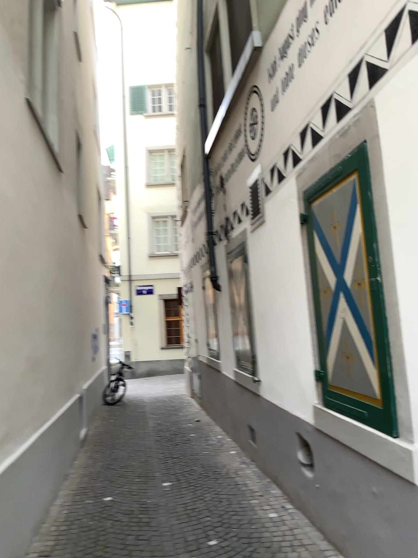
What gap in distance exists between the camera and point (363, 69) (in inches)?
92.6

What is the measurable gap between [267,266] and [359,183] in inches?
74.1

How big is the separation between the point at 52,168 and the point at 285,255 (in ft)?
9.00

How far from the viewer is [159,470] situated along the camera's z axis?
4988mm

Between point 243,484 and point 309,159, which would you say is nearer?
point 309,159

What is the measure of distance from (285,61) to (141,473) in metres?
4.17

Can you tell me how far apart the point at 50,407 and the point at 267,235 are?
8.65 feet

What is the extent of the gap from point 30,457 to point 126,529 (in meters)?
0.94

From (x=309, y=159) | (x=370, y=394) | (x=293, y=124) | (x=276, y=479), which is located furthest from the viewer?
(x=276, y=479)

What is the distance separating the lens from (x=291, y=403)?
3.84 meters

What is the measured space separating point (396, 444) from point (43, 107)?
168 inches

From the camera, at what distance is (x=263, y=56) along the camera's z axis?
13.4 ft

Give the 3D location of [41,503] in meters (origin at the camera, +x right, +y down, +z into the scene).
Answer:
(-1.39, 1.86, 3.83)

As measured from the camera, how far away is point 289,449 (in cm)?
392

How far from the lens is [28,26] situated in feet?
13.6

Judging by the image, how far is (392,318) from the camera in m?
2.24

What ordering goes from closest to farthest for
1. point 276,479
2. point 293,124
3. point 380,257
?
point 380,257 → point 293,124 → point 276,479

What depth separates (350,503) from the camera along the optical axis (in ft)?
9.13

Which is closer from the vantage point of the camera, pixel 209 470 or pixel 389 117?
pixel 389 117

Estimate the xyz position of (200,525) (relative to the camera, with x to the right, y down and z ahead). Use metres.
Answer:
(-0.08, 1.94, 3.64)

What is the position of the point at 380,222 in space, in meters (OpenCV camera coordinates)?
(0.84, -0.27, 2.28)

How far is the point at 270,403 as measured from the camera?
4480 mm

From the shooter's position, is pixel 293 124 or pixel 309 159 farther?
pixel 293 124
